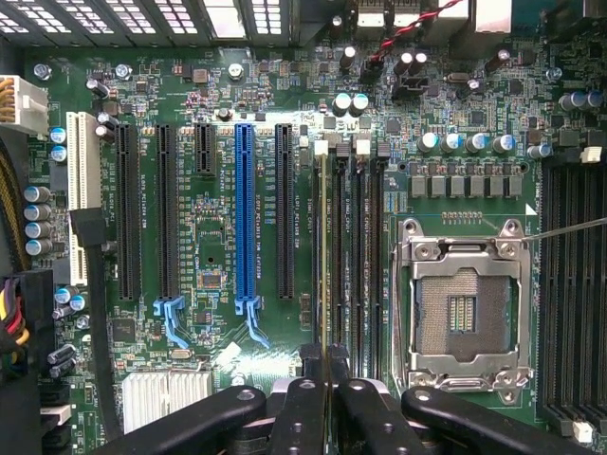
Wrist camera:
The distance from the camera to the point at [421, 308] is 7.8 inches.
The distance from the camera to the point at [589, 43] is 7.9 inches.
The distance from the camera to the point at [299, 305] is 7.9 inches.
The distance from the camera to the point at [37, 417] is 6.9 inches.
